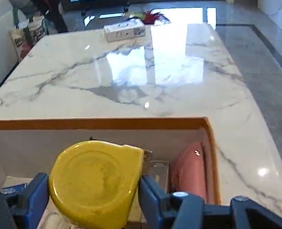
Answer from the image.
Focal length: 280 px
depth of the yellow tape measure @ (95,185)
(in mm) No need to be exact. 135 mm.
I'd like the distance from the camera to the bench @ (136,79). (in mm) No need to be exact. 630 mm.
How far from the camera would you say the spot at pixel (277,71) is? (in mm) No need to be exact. 1417 mm.
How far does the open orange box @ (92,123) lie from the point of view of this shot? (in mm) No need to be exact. 325 mm.
